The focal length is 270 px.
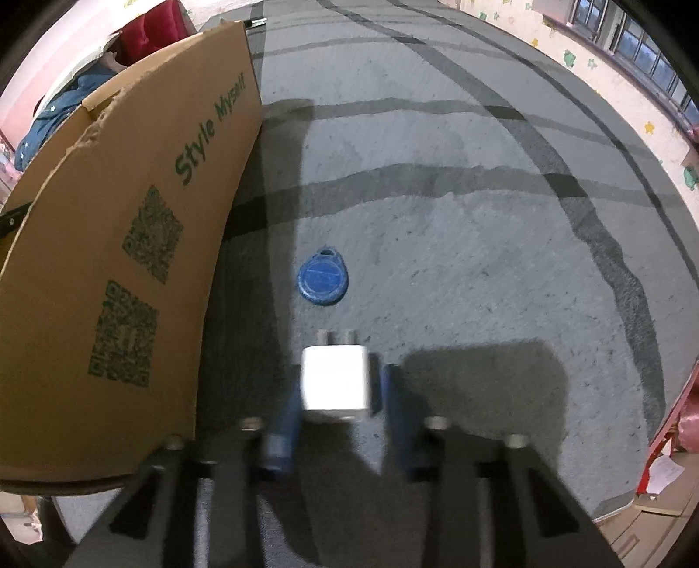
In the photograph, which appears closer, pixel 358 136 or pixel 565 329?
pixel 565 329

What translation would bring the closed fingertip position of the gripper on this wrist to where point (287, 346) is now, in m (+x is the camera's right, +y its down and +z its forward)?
(-0.031, -0.014, 0.005)

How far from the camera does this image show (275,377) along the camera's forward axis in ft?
0.422

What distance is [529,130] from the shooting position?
0.660 feet

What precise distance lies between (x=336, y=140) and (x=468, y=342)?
0.178 metres

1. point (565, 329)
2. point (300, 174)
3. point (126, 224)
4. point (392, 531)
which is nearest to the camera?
point (126, 224)

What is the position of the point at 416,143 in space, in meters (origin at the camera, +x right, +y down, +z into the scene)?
(0.058, -0.129, 0.186)

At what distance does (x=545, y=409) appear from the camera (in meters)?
0.109

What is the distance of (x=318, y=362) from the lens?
112 millimetres

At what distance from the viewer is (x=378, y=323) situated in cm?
13.7

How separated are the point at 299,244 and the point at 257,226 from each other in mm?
33

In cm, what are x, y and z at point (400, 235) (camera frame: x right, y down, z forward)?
(3.3, -4.0, 15.4)

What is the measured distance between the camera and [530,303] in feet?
0.437

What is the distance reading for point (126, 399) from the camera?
0.069 meters

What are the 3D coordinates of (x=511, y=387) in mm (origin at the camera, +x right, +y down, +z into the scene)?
(88, 45, 117)

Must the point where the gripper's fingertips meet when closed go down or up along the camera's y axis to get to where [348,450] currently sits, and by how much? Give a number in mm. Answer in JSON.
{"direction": "down", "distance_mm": 32}

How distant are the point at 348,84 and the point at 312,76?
5.8 centimetres

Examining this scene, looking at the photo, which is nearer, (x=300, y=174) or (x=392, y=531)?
(x=392, y=531)

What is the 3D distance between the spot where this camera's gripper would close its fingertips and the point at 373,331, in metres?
0.026

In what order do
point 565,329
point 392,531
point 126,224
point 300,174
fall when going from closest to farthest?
1. point 126,224
2. point 392,531
3. point 565,329
4. point 300,174

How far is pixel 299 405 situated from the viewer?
0.098 m

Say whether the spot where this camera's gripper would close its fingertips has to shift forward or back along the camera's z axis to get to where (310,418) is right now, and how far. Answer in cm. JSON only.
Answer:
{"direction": "back", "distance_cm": 1.9}

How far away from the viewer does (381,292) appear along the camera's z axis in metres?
0.142

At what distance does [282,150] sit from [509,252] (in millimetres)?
183

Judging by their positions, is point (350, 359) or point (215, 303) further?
point (215, 303)

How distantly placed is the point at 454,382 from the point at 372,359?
0.043 metres
